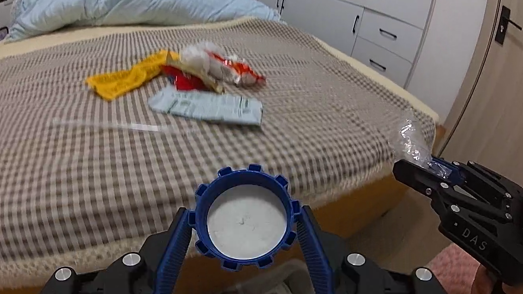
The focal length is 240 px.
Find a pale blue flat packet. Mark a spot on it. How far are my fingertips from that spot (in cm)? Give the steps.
Where the fingertips would meet: pixel (241, 215), depth ~ 13.1 cm
Pale blue flat packet: pixel (206, 107), depth ~ 35.4 cm
Forward = object depth - fingertip depth = 35.4 - 13.1 = 22.3 cm
Right of the fingertips ~ -5.3 cm
Down from the fingertips ~ -10.0 cm
Straight-line distance = sqrt(forward**2 + right**2 + down**2) = sqrt(22.3**2 + (-5.3)**2 + (-10.0)**2) = 25.0 cm
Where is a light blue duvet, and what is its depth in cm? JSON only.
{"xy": [135, 4], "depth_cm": 82.0}
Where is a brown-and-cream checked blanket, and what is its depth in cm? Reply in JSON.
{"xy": [47, 163], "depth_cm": 21.4}
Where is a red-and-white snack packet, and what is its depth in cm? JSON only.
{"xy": [230, 68], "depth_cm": 47.0}
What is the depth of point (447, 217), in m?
0.108
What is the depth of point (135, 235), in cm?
21.0
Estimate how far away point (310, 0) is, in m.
1.548
